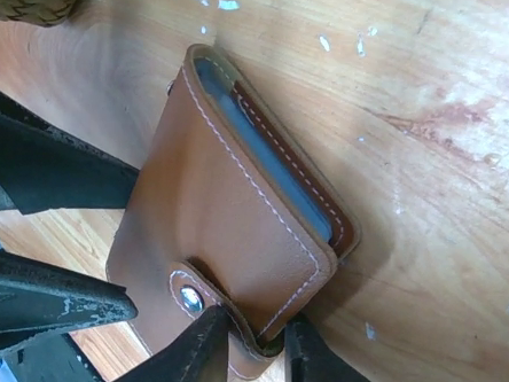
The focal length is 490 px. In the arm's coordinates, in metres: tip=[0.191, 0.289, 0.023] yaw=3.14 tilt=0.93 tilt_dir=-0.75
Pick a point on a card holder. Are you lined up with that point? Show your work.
Card holder: pixel (230, 215)
Going straight down, the gripper lands at: (256, 317)
Error right in the picture ~ -0.003 m
Error up in the picture ~ 0.032 m
Picture right, in the arm's axes = (cos(yaw), sin(yaw)) = (cos(3.14), sin(3.14)) = (-1.000, 0.002)
Picture up, in the arm's axes = (-sin(yaw), cos(yaw)) = (-0.002, -1.000)
Move = error right * picture right + error up * picture up = -0.003 * (-1.000, 0.002) + 0.032 * (-0.002, -1.000) = (0.003, -0.032) m
Target = tip + move = (0.191, 0.289) + (0.003, -0.032) = (0.194, 0.257) m
Distance to move = sqrt(0.003**2 + (-0.032)**2) = 0.032 m
Lined up (within 0.02 m)? 0.032 >= 0.02, so no
